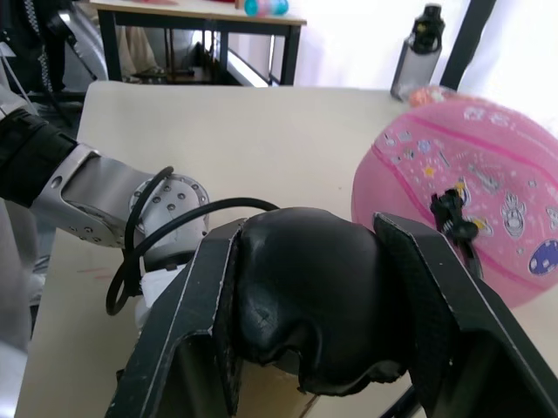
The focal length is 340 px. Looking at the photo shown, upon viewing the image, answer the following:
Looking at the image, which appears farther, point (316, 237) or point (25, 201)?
point (25, 201)

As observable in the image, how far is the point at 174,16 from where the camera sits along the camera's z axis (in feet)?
4.04

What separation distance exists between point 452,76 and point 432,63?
0.23 m

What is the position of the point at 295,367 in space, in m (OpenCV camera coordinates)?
(0.003, 0.031, 0.064)

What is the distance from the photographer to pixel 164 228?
0.643 ft

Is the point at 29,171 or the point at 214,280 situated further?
the point at 29,171

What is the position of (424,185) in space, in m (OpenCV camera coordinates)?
(0.094, -0.013, 0.220)

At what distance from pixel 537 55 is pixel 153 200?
2.950 ft

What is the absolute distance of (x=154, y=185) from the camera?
0.779ft

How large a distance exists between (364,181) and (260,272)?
21.3 centimetres

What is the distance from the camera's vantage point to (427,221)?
8.55 inches

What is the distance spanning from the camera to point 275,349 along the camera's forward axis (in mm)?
63

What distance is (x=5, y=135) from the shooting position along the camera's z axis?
210 millimetres

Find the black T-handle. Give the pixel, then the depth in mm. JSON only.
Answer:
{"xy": [310, 300], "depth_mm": 65}

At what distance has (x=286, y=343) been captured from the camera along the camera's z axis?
63mm

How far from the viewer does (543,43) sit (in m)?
0.73

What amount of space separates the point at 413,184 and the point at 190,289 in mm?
196
